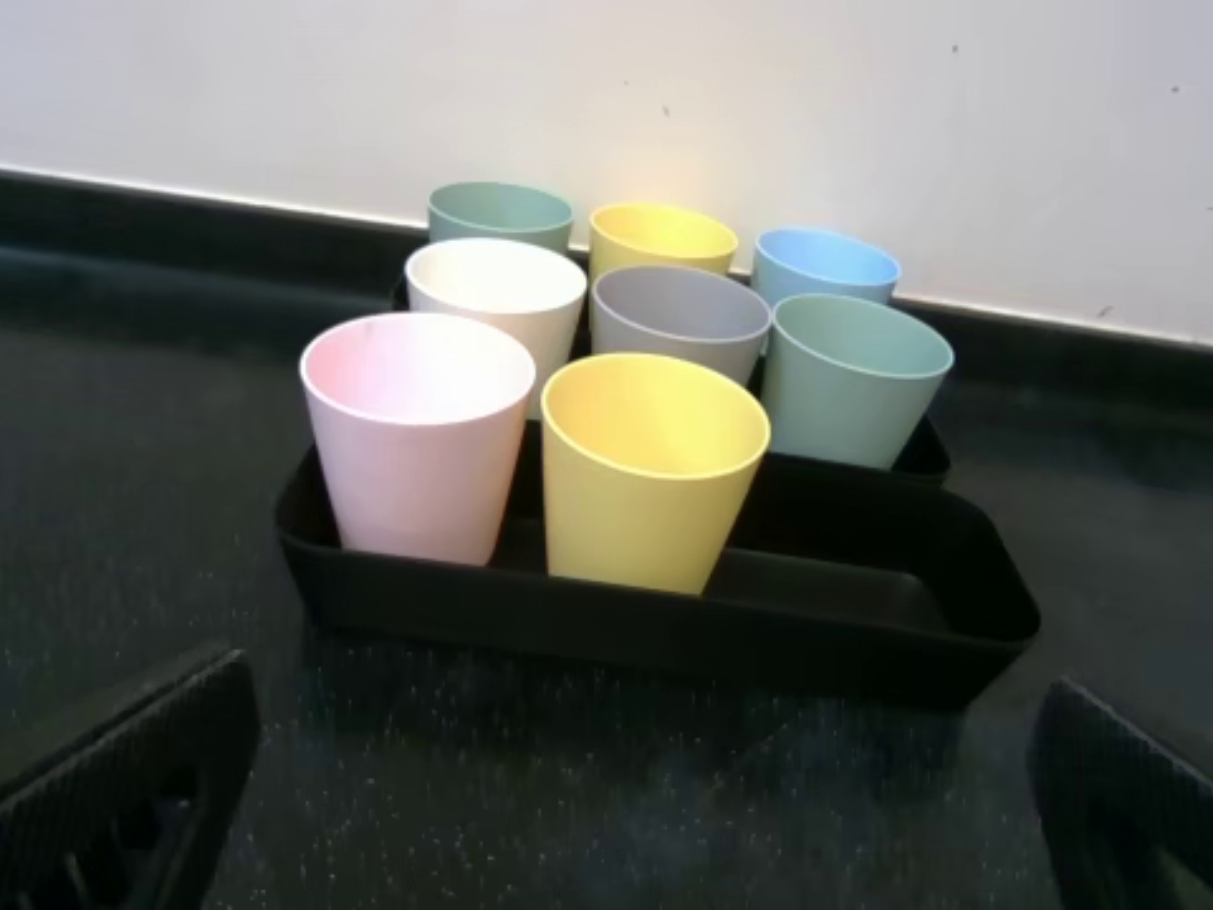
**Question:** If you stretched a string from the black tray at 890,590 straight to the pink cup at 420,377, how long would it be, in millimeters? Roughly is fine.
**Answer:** 217

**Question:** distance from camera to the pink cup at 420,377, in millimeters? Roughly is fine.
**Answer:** 315

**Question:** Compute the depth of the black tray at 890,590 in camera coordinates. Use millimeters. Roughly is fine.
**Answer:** 353

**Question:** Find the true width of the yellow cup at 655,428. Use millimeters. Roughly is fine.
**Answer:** 68

